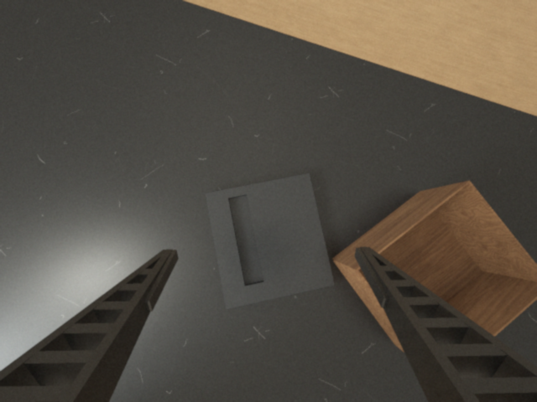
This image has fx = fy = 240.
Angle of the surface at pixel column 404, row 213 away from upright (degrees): 0 deg
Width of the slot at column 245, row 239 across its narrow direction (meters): 0.023 metres
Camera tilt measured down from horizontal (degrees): 83 deg
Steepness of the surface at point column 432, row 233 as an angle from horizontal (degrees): 0 deg
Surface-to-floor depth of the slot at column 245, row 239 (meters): 0.008 metres
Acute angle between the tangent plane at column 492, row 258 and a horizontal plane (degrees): 90 deg
